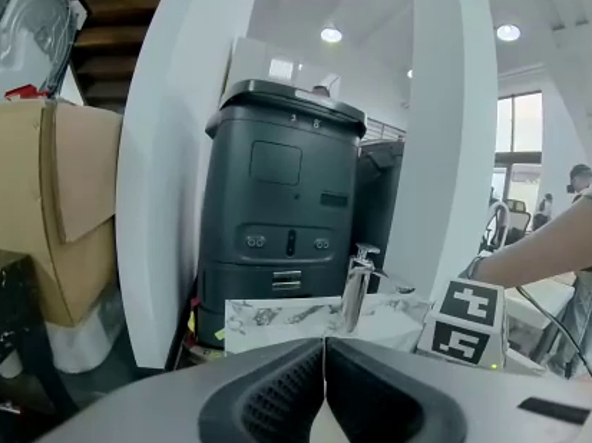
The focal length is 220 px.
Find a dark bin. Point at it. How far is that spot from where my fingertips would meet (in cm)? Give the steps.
Where the fingertips would meet: pixel (338, 331), depth ≈ 11.0 cm
Dark bin: pixel (283, 207), depth ≈ 70.2 cm
Forward = object depth − fingertip depth = 70.2 − 11.0 = 59.2 cm
Right of the fingertips ≈ -14.2 cm
Down from the fingertips ≈ -13.6 cm
Straight-line distance = √(forward² + right² + down²) = √(59.2² + (-14.2)² + (-13.6)²) = 62.4 cm
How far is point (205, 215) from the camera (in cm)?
67.8
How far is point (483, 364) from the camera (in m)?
0.163
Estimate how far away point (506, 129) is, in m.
4.226
